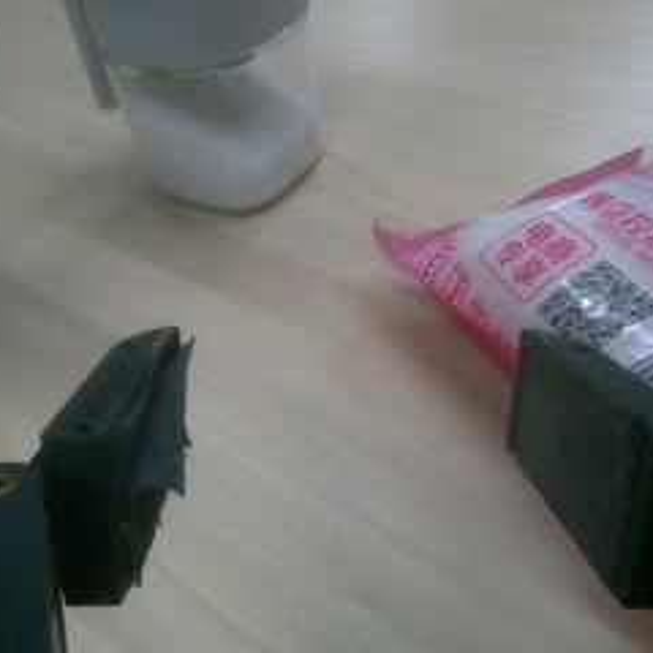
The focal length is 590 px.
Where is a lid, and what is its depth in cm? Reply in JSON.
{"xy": [167, 34], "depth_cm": 20.2}
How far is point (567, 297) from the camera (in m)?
0.151
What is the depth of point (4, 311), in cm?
24.2
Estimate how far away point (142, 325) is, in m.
0.225
